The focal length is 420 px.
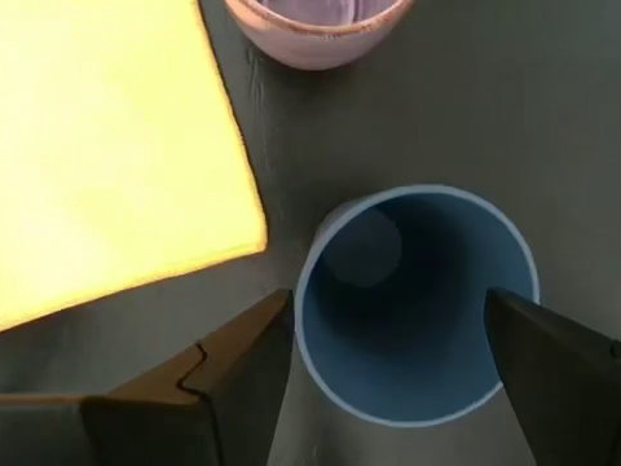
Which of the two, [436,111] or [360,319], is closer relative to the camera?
[360,319]

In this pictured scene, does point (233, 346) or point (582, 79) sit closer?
point (233, 346)

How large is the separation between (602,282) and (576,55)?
6.02 inches

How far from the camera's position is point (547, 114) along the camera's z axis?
251mm

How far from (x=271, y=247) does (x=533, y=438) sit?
7.54 inches

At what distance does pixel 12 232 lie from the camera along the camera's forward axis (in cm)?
24.2

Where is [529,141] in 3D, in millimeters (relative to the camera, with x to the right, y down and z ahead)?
(140, -58, 253)

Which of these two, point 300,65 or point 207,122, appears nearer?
point 300,65

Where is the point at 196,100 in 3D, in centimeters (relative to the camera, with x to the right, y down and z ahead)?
(-6.2, -7.2, 23.6)

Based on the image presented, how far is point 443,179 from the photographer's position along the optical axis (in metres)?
0.254

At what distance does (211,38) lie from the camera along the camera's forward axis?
0.238m

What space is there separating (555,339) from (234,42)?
22.6cm

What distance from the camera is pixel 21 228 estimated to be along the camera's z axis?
9.51 inches

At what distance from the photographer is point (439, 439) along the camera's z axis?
11.03 inches

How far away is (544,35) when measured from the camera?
24.4cm

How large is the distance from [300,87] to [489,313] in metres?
0.184

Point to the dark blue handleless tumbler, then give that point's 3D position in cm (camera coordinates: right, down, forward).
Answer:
(415, 304), at (5.6, 3.8, 21.6)

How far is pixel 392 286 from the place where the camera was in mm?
250
